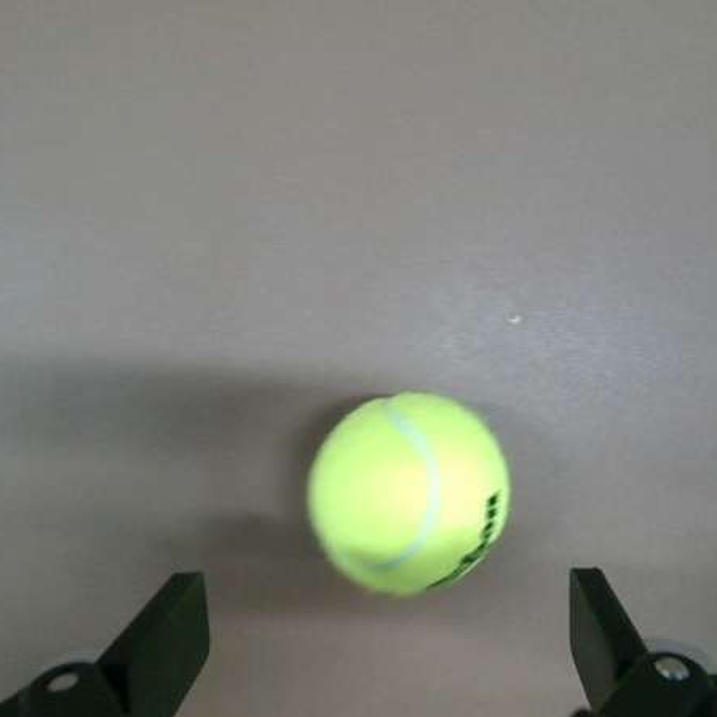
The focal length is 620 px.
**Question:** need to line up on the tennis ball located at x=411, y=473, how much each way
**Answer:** 0.5 centimetres to the right, then 2.1 centimetres up

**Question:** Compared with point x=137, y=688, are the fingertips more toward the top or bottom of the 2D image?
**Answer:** top

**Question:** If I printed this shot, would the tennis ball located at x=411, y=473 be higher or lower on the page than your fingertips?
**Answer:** higher

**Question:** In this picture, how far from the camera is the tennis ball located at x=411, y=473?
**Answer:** approximately 19.2 centimetres

